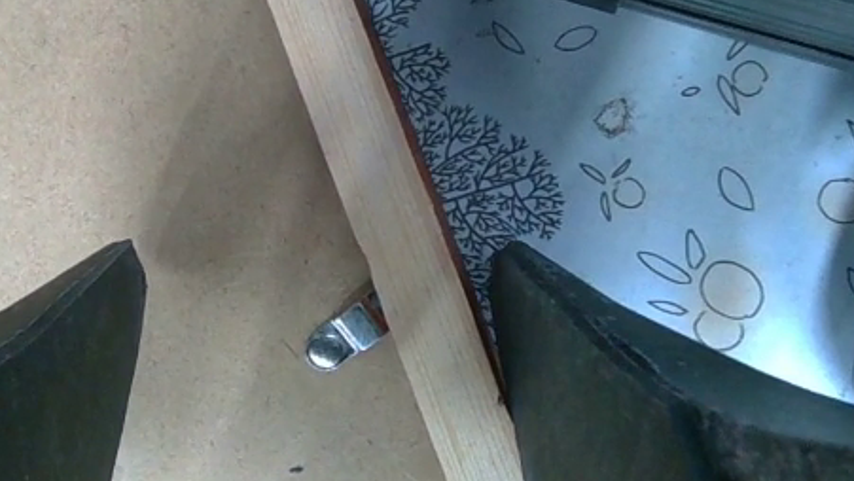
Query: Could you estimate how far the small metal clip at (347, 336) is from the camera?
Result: 5.8 inches
